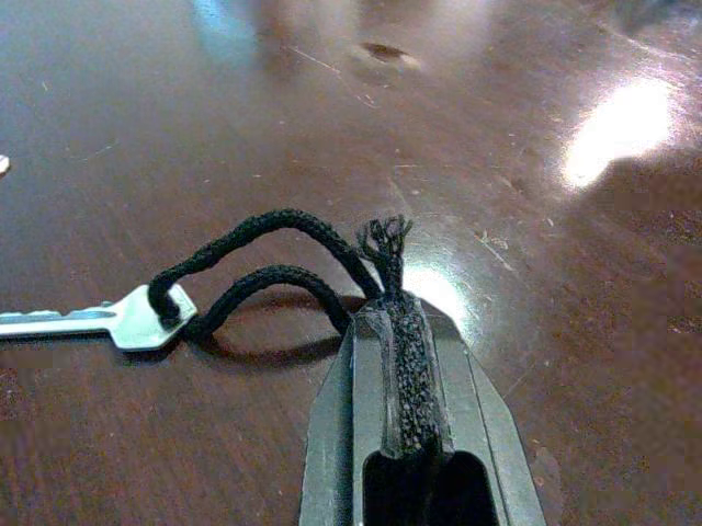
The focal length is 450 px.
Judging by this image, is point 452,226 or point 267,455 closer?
point 267,455

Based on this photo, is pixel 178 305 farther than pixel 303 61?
No

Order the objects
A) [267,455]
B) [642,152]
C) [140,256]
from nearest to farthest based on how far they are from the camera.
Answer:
[267,455]
[140,256]
[642,152]

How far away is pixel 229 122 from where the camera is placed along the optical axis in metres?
0.175

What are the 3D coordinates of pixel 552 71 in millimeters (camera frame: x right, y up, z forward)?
(103, 96, 226)

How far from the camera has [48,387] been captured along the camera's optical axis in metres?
0.105

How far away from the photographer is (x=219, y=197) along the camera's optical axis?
0.148 meters

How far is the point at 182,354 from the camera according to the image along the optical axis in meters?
0.111

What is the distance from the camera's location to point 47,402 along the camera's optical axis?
103 millimetres

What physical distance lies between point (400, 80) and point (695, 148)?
0.130 metres

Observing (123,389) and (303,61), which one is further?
(303,61)

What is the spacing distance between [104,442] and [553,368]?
10.8 cm

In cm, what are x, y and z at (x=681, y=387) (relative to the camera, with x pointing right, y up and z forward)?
(8.2, -3.3, 10.9)

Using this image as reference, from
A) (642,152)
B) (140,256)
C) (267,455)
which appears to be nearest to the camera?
(267,455)

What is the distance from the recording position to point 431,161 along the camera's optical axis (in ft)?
0.550

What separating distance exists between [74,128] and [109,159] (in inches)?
1.01

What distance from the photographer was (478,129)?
0.186 metres

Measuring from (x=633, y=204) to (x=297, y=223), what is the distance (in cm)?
12.5

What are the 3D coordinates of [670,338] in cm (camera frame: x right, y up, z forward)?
(8.6, -2.2, 11.9)

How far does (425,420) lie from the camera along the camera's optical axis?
6.9 centimetres

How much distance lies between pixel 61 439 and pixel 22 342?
3.1cm

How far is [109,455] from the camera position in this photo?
96mm
